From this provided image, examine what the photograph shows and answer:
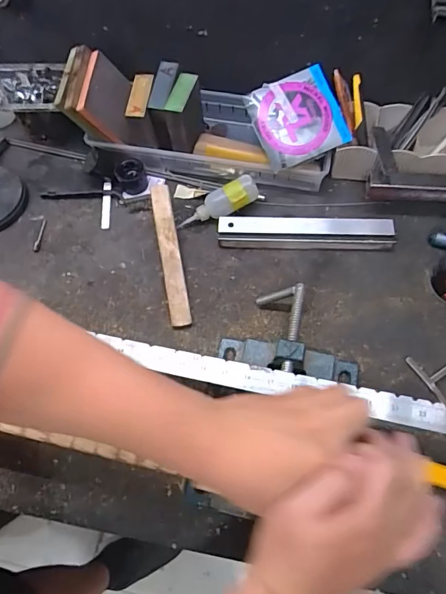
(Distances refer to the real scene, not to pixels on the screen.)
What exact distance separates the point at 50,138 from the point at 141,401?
20.05 inches

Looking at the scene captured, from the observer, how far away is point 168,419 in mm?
321

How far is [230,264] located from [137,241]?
134 millimetres

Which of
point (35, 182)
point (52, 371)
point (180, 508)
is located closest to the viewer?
point (52, 371)

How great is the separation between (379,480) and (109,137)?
525mm

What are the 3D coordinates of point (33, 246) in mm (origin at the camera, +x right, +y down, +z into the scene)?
(-265, -71, 593)

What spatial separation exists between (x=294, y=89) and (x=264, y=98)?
0.137 ft

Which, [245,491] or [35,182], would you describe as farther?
[35,182]

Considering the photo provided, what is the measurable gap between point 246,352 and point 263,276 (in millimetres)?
114

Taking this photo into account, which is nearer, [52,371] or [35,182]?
[52,371]

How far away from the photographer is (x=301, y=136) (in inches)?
21.40

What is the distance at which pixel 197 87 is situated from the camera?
1.829 ft

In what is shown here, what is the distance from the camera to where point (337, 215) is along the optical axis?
1.878 ft

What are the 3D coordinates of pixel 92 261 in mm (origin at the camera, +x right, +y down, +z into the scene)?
(-177, -48, 573)

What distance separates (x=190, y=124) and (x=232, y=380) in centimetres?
36.7

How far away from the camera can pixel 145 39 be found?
1.883 ft

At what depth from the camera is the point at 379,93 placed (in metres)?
0.563

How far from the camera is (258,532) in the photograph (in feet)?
1.116

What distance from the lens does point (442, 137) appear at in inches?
23.58

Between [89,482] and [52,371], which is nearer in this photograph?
[52,371]

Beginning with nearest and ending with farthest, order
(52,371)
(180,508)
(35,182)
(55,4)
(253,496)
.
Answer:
(52,371)
(253,496)
(180,508)
(55,4)
(35,182)

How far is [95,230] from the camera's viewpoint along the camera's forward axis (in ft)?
1.950

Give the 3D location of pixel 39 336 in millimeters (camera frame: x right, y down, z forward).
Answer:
(-122, 26, 281)
